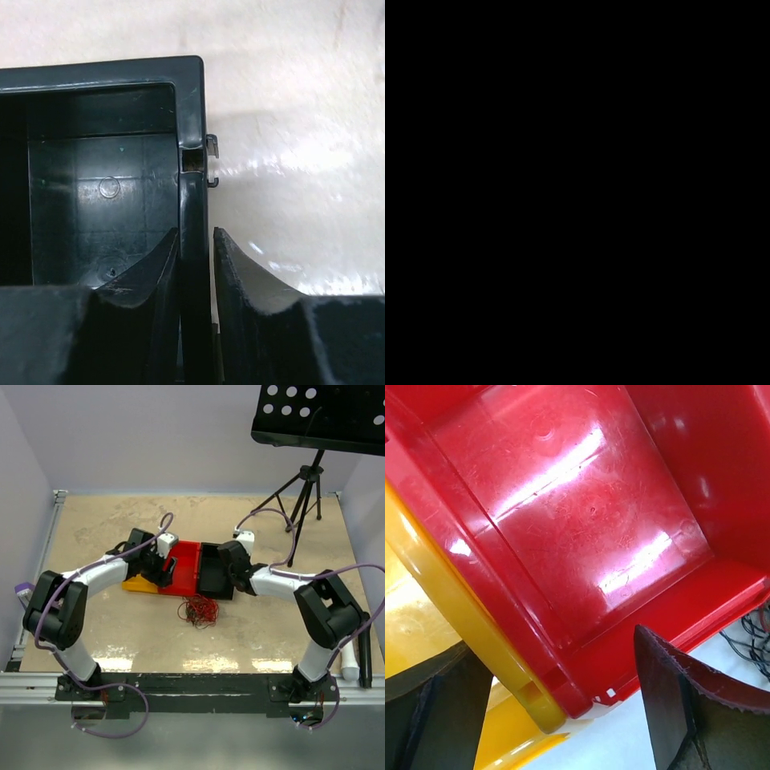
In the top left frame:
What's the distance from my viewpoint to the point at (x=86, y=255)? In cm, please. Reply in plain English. The point at (x=86, y=255) sits 18.0 cm from the camera.
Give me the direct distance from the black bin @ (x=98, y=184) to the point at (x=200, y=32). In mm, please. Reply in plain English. The vector from the black bin @ (x=98, y=184) to the point at (x=200, y=32) has a length of 105 mm.
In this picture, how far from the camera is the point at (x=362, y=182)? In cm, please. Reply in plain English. The point at (x=362, y=182) appears at a camera distance of 17.2 cm.
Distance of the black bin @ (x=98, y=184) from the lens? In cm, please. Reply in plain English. Along the camera's viewing axis, the black bin @ (x=98, y=184) is 17.9 cm out.
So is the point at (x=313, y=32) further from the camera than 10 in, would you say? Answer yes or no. No.
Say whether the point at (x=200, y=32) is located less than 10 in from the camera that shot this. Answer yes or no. Yes.
